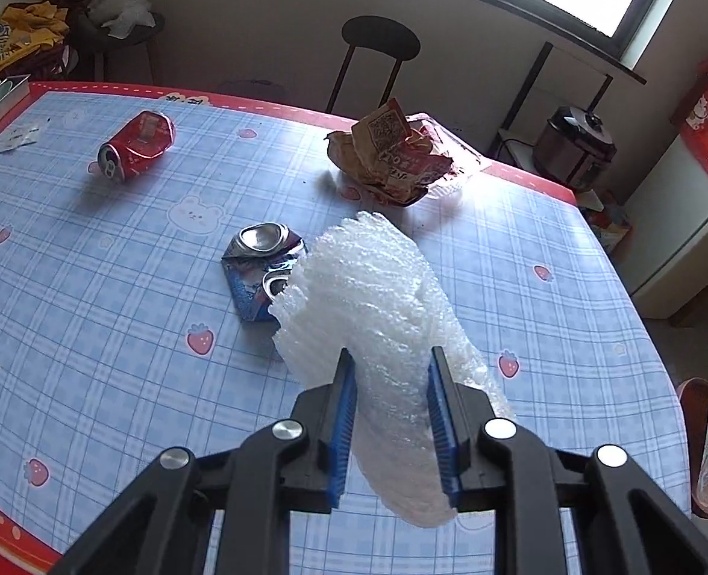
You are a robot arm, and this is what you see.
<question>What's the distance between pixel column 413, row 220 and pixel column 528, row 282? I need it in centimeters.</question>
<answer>About 16.3 centimeters apart.</answer>
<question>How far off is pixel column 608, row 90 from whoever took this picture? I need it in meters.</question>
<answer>I'd estimate 1.113 meters.</answer>
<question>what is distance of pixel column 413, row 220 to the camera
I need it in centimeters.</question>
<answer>44.2 centimeters from the camera.</answer>
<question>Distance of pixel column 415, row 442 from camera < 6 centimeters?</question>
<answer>no</answer>
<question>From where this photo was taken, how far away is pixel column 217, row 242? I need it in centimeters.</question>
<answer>Somewhere near 36.5 centimeters.</answer>
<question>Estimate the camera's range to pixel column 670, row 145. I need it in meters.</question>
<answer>Somewhere near 1.139 meters.</answer>
